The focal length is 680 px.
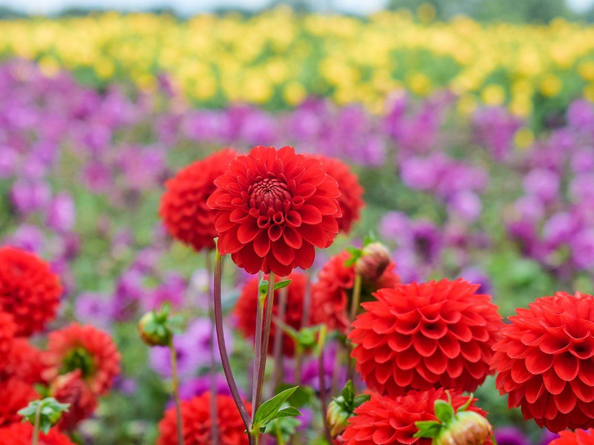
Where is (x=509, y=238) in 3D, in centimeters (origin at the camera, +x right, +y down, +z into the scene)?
(64, 5, 205)

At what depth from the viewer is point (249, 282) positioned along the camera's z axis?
1027 millimetres

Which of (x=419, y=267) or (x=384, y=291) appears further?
(x=419, y=267)

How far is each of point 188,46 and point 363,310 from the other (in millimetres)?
4969

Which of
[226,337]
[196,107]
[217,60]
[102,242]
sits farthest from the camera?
[217,60]

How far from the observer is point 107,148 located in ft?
10.1

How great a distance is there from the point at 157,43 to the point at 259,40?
92 centimetres

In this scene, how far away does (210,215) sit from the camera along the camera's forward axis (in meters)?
0.81

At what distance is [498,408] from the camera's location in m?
1.44

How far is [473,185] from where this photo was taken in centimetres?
231

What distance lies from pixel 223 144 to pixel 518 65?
7.50 ft

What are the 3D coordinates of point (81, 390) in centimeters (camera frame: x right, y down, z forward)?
(-27, 21, 85)

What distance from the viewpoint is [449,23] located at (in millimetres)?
8596

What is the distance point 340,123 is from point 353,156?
26 centimetres

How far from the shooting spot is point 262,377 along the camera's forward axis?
540 millimetres

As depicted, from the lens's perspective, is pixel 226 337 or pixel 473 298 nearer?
pixel 473 298

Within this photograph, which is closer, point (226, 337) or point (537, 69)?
point (226, 337)

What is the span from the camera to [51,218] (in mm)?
2281

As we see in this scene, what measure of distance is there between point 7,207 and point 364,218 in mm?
1444

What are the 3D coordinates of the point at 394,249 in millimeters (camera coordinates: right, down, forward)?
(324, 90, 2261)

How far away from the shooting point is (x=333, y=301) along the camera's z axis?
0.82 metres

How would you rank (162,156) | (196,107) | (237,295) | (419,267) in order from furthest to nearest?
1. (196,107)
2. (162,156)
3. (419,267)
4. (237,295)

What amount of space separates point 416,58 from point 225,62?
56.0 inches
